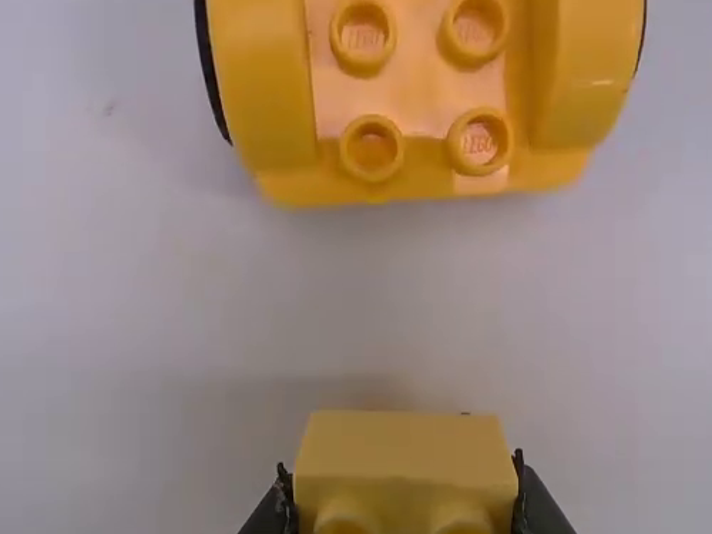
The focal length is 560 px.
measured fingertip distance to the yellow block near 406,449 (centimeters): 1.6
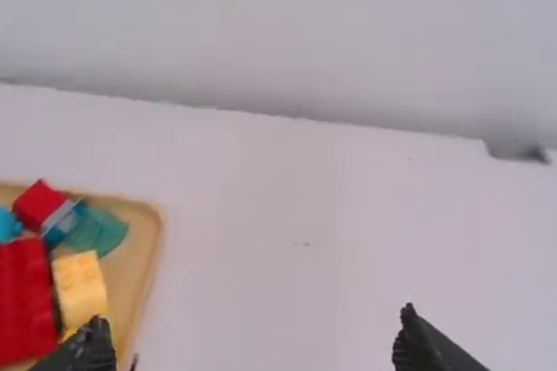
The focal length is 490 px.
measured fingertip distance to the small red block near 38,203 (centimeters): 34.1
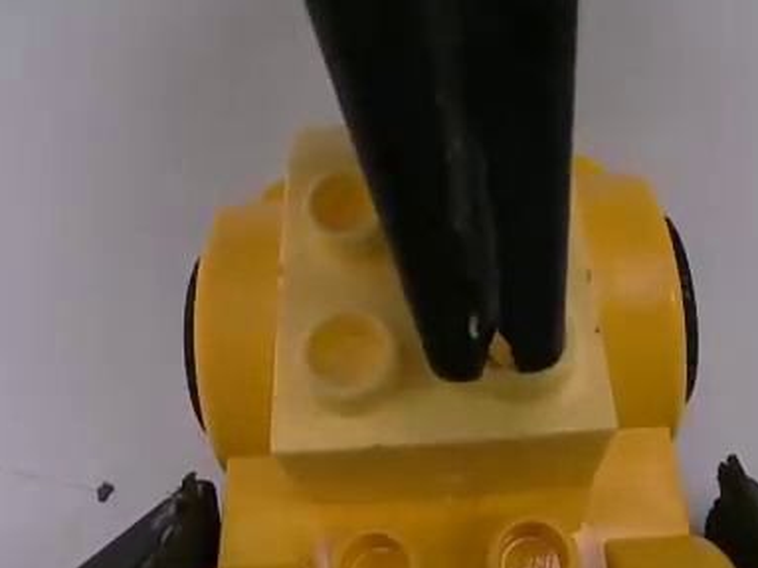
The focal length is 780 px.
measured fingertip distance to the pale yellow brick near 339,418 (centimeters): 3.1
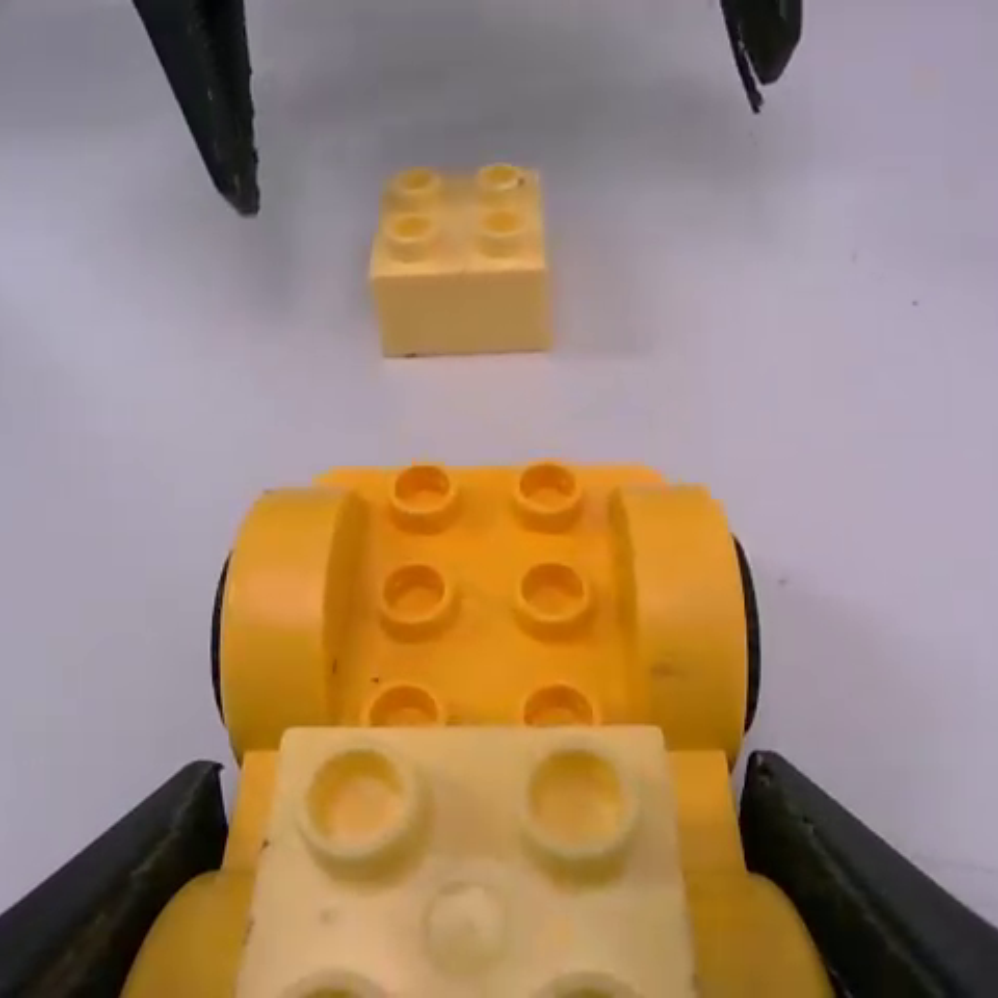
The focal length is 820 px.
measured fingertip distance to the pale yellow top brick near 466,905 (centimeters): 3.7
